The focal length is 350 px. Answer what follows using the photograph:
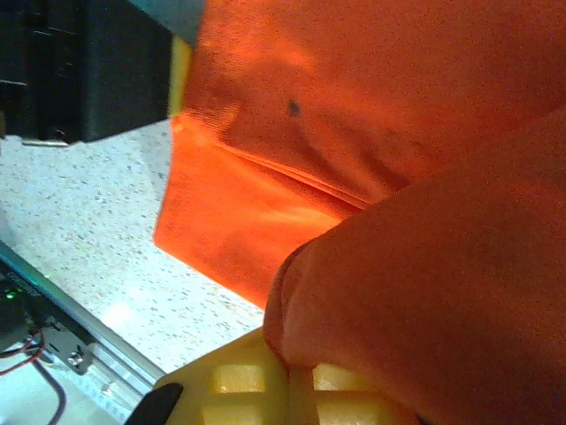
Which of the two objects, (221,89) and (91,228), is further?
(91,228)

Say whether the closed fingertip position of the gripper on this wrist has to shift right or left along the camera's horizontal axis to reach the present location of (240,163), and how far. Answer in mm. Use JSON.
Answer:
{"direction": "left", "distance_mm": 25}

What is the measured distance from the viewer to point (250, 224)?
201mm

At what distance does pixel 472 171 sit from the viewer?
0.106 m

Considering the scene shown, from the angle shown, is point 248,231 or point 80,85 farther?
point 248,231

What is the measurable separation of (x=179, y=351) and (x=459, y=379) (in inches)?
10.80

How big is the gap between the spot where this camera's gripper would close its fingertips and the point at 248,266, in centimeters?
12.1

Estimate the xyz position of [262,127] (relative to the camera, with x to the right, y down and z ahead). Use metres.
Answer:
(-0.011, -0.044, 0.171)

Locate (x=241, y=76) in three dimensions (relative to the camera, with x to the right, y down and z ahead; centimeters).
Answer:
(-2.0, -6.7, 16.5)

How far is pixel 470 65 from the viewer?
0.132 m

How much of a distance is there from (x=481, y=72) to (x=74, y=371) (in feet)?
1.508

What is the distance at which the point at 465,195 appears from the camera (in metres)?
0.100

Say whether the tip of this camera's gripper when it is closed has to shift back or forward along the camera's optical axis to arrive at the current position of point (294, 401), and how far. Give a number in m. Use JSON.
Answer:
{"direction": "back", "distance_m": 0.036}

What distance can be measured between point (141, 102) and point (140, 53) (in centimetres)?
1.9

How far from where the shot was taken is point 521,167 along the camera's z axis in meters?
0.101

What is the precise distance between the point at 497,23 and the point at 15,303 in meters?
0.451

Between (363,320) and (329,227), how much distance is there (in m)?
0.100

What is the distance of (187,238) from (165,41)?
0.116 meters

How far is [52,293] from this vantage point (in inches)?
14.02

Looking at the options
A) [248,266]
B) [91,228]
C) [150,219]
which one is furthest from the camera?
[91,228]

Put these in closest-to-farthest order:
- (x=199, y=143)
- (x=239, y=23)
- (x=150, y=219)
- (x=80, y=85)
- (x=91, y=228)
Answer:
(x=80, y=85) → (x=239, y=23) → (x=199, y=143) → (x=150, y=219) → (x=91, y=228)

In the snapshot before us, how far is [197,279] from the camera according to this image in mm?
250

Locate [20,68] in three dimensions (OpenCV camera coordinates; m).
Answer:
(-0.078, -0.044, 0.101)

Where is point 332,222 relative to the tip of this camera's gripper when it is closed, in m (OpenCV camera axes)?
(0.023, -0.031, 0.081)

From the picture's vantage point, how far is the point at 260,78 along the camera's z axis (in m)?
0.164

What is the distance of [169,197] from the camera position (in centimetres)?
21.3

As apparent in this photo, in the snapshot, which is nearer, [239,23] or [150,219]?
[239,23]
